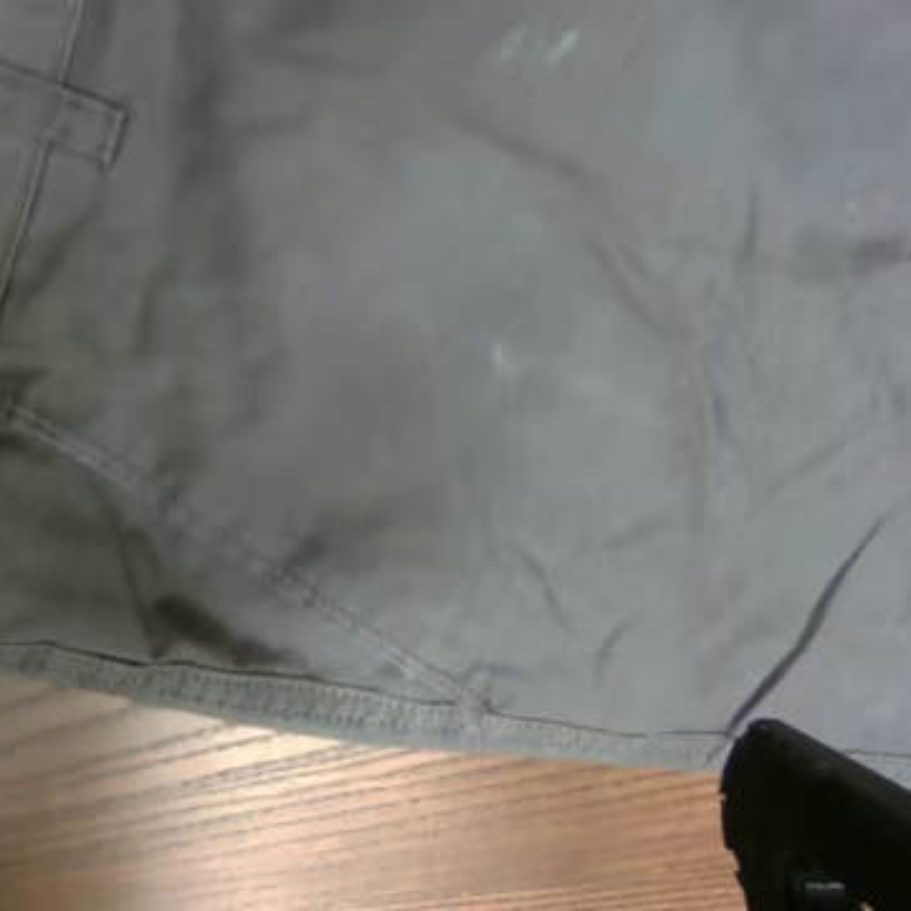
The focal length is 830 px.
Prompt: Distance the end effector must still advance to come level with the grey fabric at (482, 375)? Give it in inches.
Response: Looking down the gripper's axis, the fingertips are behind the grey fabric by 5.1 inches.

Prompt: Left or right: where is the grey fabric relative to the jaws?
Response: Horizontally, the grey fabric is offset from the gripper to the right.

